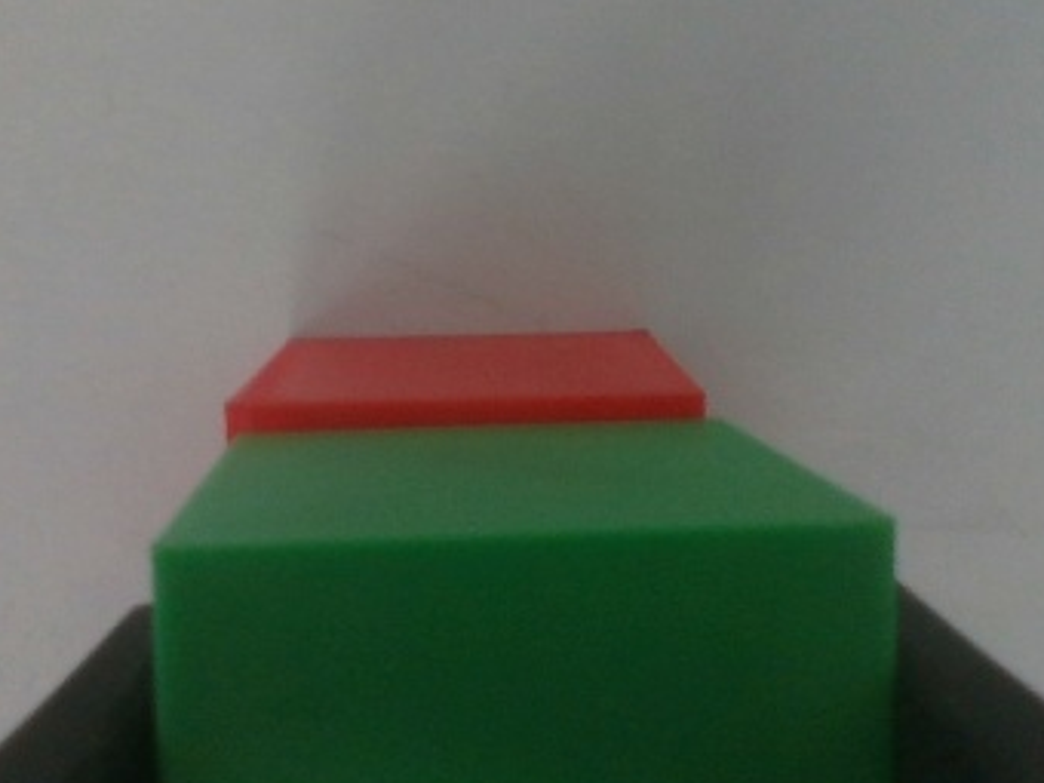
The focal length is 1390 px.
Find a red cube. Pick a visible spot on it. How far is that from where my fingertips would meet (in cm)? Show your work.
Where the fingertips would meet: at (527, 713), depth: about 11.9 cm
Red cube: at (459, 376), depth: about 16.2 cm
Forward = object depth - fingertip depth = 16.2 - 11.9 = 4.3 cm
Right of the fingertips: about -0.7 cm
Down from the fingertips: about -2.8 cm
Distance = sqrt(forward^2 + right^2 + down^2) = sqrt(4.3^2 + (-0.7)^2 + (-2.8)^2) = 5.2 cm
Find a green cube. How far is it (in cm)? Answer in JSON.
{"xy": [529, 689], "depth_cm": 8.9}
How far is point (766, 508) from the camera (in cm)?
10.2
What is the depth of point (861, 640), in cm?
10.2
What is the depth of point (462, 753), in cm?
8.9
